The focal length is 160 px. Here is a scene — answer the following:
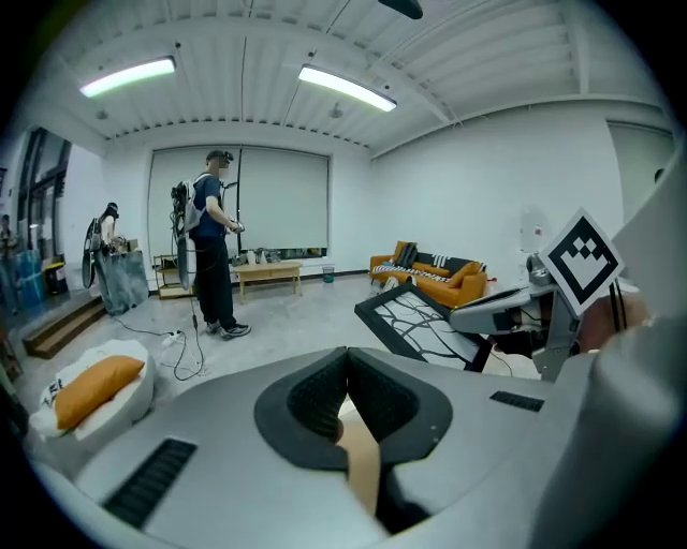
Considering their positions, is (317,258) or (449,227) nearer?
(449,227)

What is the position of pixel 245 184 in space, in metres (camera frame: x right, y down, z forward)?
(-1.928, -1.640, 2.588)

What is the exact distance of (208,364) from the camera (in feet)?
3.158

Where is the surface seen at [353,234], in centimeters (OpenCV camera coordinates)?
(17.1, -86.5, 377.5)

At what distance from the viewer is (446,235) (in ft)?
7.913

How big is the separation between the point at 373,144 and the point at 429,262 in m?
2.932

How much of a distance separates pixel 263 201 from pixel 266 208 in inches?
6.36

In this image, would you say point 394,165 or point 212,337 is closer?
point 212,337

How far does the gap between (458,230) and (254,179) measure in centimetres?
373.0

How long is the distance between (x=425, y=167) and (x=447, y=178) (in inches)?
20.24

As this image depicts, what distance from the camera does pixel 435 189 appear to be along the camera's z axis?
2441mm

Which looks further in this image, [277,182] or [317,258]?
[317,258]

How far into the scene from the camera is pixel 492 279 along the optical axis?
66.57 inches

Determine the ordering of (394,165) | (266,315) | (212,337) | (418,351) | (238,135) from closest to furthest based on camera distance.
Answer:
(418,351) < (212,337) < (266,315) < (238,135) < (394,165)

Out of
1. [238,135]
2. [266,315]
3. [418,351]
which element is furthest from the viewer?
[238,135]

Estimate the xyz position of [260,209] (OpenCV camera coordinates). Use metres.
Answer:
(-1.681, -1.197, 2.842)

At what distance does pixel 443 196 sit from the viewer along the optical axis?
7.663 feet

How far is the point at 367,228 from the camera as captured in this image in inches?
153.96

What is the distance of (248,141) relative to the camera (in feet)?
7.374

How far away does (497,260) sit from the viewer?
1756 mm

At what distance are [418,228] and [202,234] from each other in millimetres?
3156

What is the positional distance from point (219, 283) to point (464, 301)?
256.6cm

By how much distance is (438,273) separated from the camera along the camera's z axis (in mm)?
2240
